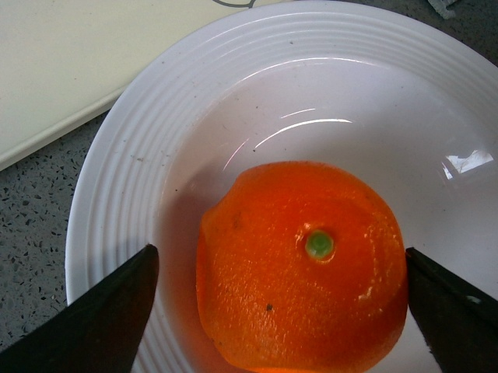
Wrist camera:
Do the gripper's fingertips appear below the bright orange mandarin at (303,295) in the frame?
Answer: No.
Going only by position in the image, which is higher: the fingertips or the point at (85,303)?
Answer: The fingertips.
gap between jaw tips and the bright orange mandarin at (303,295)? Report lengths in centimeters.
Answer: Roughly 2.0 centimeters.
